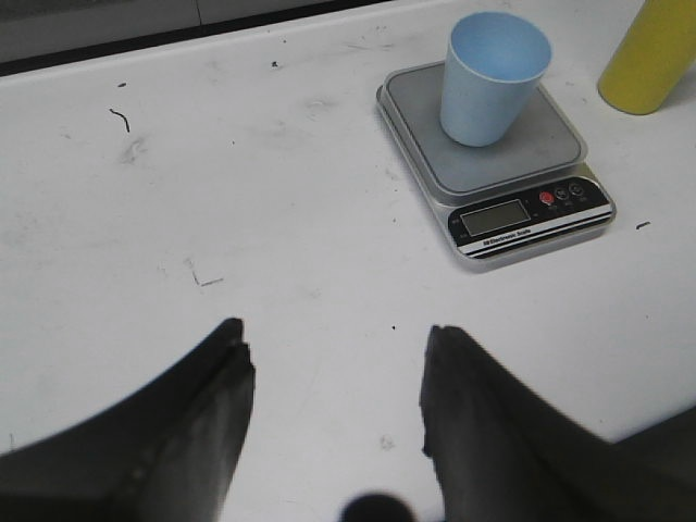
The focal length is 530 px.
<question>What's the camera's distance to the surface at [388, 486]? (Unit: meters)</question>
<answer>0.341</answer>
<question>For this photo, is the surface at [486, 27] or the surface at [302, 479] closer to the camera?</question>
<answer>surface at [302, 479]</answer>
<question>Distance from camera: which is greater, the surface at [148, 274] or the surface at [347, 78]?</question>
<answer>surface at [347, 78]</answer>
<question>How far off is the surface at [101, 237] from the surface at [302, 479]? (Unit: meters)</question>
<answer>0.242</answer>
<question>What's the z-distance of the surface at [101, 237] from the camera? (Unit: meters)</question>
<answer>0.426</answer>
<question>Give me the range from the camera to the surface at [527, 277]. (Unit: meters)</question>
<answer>0.426</answer>
